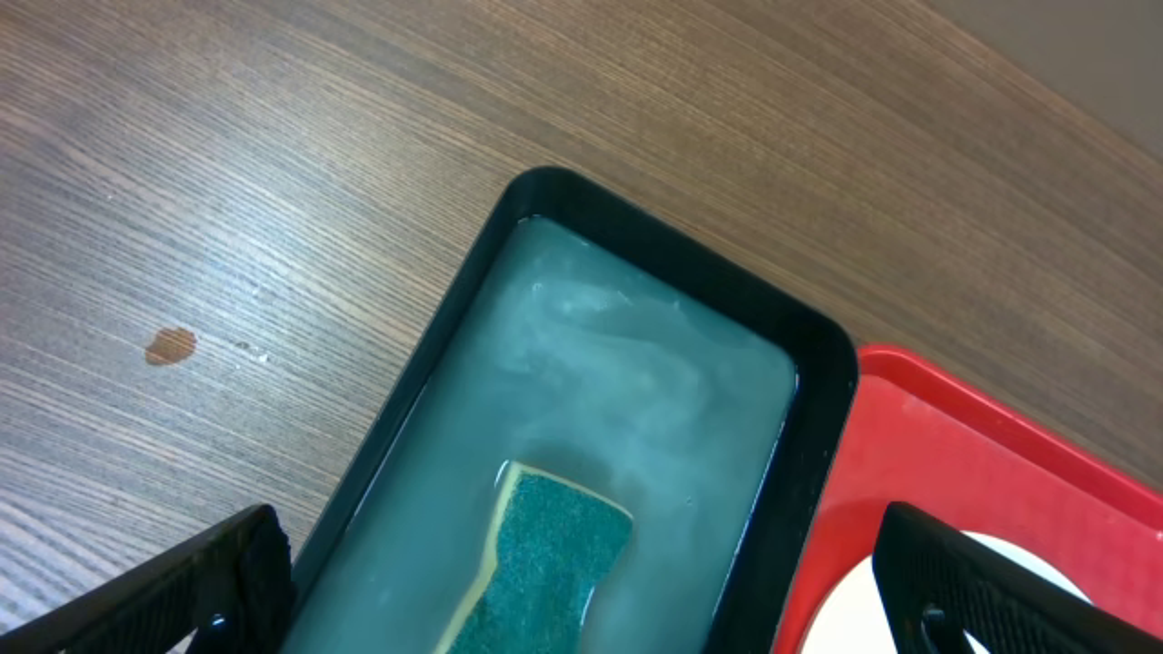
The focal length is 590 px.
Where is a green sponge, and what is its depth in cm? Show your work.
Location: (558, 527)
Opposite edges: (482, 559), (587, 600)
Apparent size = sqrt((587 - 482)^2 + (600 - 559)^2) = 113 px
Actual size ≈ 4.7 cm
Distance from the camera = focal length * actual size / apparent size = 590 * 4.7 / 113 = 24.5 cm
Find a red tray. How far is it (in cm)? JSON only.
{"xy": [942, 451], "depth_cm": 32.6}
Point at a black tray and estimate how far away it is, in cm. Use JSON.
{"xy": [551, 193], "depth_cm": 27.5}
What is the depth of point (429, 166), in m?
0.295
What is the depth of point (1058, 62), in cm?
42.1
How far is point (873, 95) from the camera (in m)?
0.375
